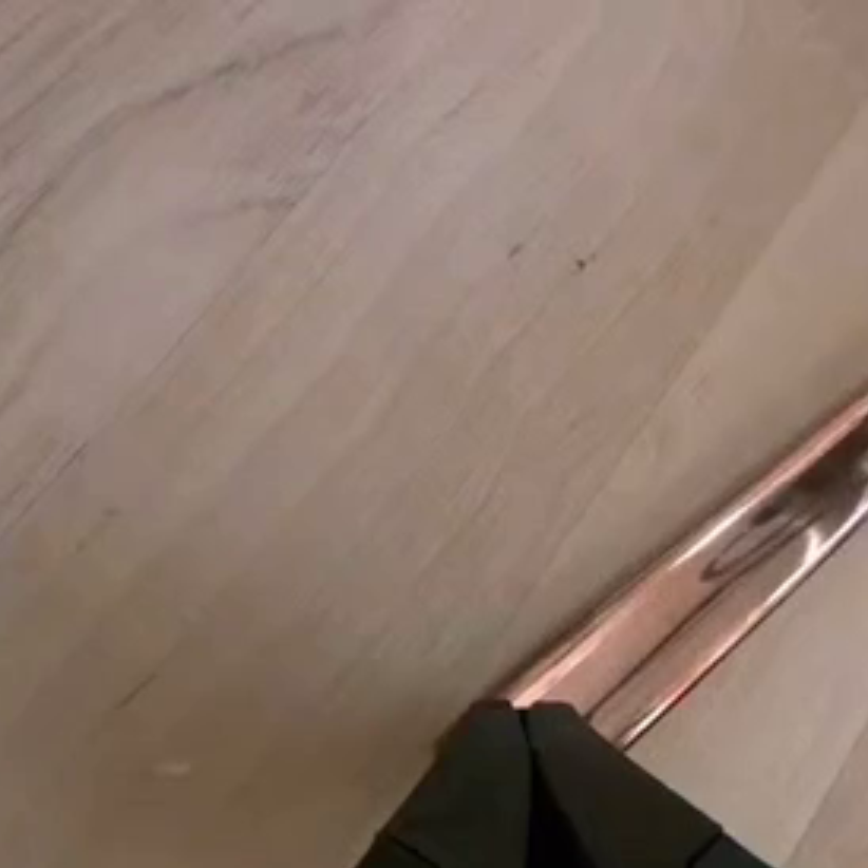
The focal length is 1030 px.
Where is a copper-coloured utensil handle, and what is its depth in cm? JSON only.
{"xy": [689, 606], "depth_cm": 11.9}
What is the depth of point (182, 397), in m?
0.106
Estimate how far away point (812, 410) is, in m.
0.122
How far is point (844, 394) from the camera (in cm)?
12.3
